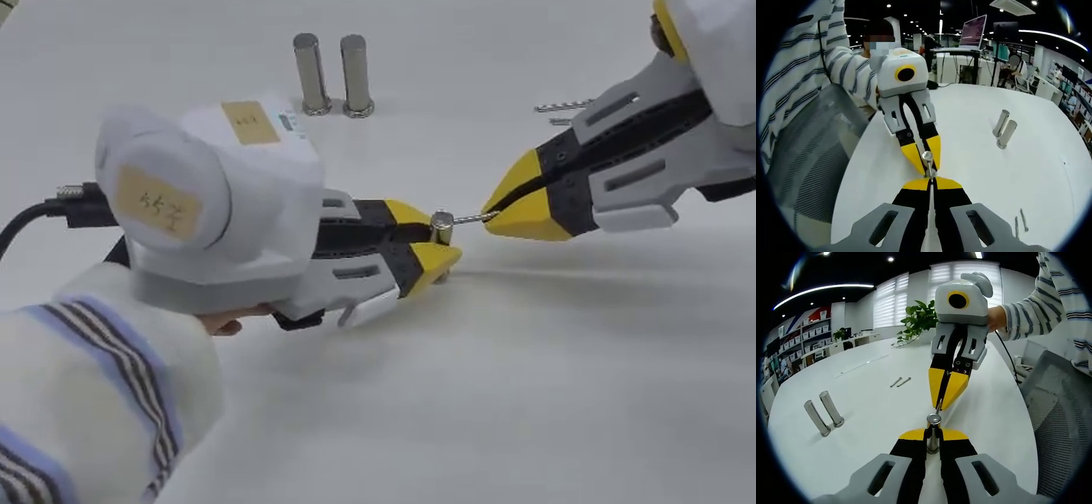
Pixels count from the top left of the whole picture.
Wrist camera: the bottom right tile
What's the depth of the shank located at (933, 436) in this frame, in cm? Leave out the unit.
10.7
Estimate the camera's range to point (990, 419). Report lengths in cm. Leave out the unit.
17.3
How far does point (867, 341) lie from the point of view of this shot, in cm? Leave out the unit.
269.2
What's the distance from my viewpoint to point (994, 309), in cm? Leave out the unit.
15.9
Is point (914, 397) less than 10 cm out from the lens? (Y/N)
N
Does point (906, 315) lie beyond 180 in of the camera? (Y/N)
N
